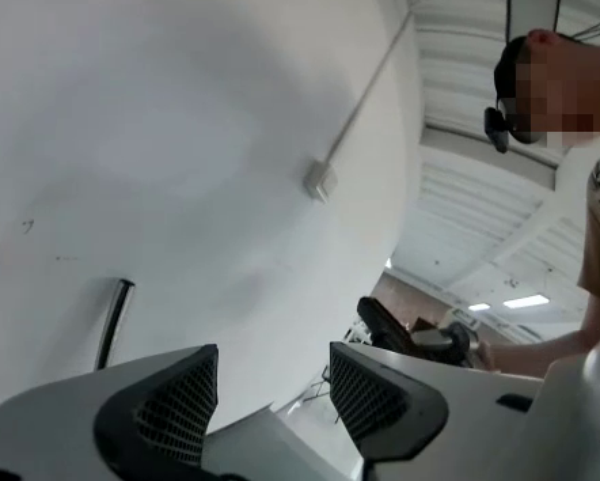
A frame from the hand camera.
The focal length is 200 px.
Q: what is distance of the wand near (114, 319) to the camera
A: 26.7cm
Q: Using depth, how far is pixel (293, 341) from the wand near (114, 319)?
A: 90.8cm
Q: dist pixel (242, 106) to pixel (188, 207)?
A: 21.2cm
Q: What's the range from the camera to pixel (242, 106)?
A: 32.9cm
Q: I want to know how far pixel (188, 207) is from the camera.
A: 32.9cm
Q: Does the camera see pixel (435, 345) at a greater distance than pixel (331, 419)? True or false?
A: false
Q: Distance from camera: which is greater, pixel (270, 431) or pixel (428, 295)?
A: pixel (428, 295)
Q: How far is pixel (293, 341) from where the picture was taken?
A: 102.6cm
